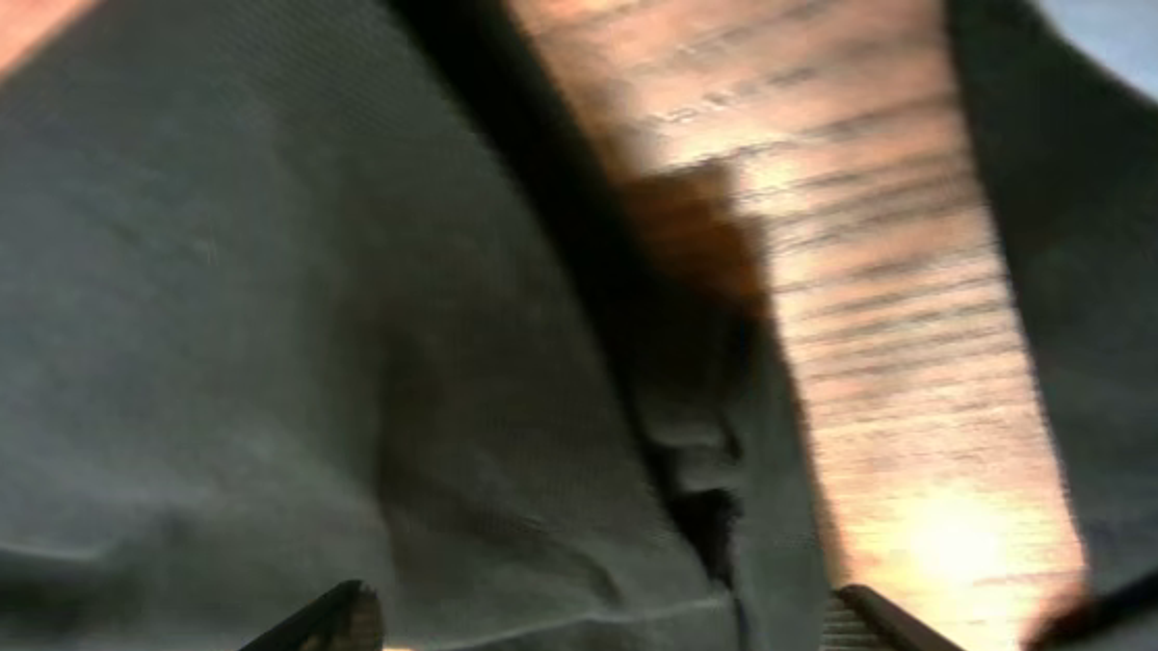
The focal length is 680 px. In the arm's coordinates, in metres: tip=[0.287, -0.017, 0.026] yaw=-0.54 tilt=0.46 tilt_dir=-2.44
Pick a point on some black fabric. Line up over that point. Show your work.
Black fabric: at (1109, 188)
Where the gripper would land: (622, 487)
Gap right in the picture ≈ 0.047 m
Gap up in the picture ≈ 0.056 m
Picture right, in the arm's axes = (cos(yaw), sin(yaw)) = (cos(-0.54), sin(-0.54)) = (0.858, -0.514)
Picture up, in the arm's axes = (-sin(yaw), cos(yaw)) = (0.514, 0.858)
Move = gap right * picture right + gap up * picture up = 0.047 * (0.858, -0.514) + 0.056 * (0.514, 0.858) = (0.069, 0.024) m
New position = tip + move = (0.287, -0.017) + (0.069, 0.024) = (0.356, 0.007) m
Distance to move = sqrt(0.069^2 + 0.024^2) = 0.073 m
Lined up to begin with (within 0.02 m)? 0.073 >= 0.02, so no
